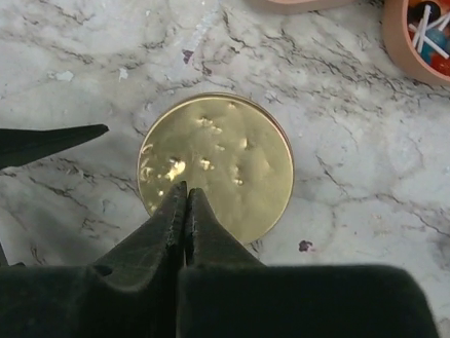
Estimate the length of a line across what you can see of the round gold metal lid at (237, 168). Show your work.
Actual span ≈ 8.1 cm
Edge pixels: (143, 139), (292, 185)
Apparent span = √((292 - 143)² + (185 - 139)²) = 156 px
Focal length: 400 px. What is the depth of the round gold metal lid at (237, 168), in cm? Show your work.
Distance = focal length × actual span / apparent span = 400 × 8.1 / 156 = 20.8 cm
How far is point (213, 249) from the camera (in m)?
0.089
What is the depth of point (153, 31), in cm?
27.3
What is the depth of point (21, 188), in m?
0.294
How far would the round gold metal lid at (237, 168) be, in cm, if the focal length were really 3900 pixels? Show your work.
Distance = focal length × actual span / apparent span = 3900 × 8.1 / 156 = 202.5 cm
